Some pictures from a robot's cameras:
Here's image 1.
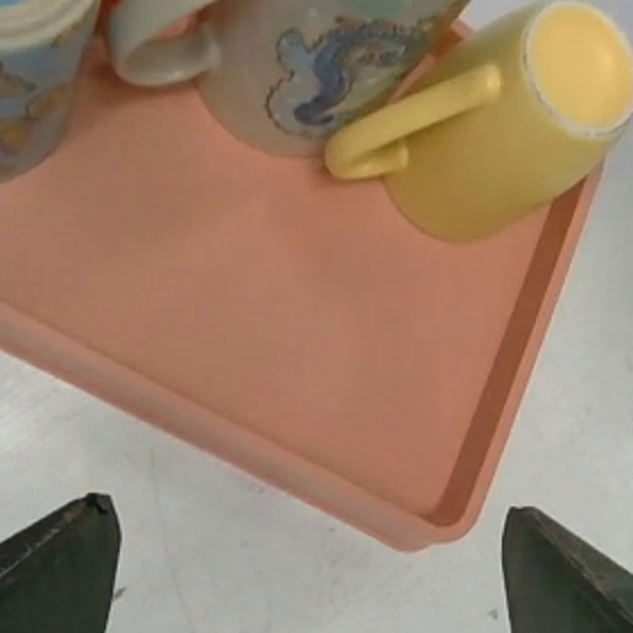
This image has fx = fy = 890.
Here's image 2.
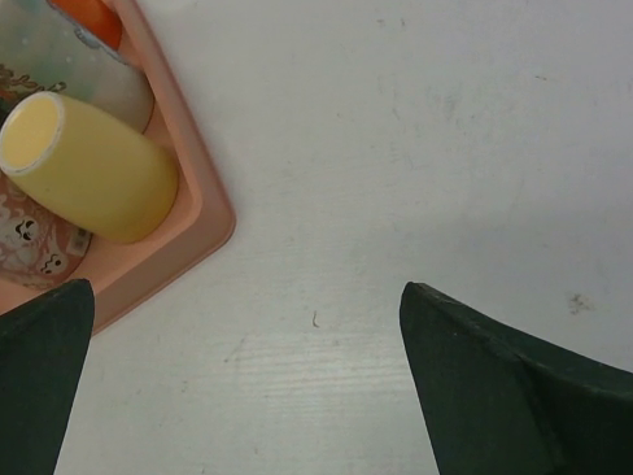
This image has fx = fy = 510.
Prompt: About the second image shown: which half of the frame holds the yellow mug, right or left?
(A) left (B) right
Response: A

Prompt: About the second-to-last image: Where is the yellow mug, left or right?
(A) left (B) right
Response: B

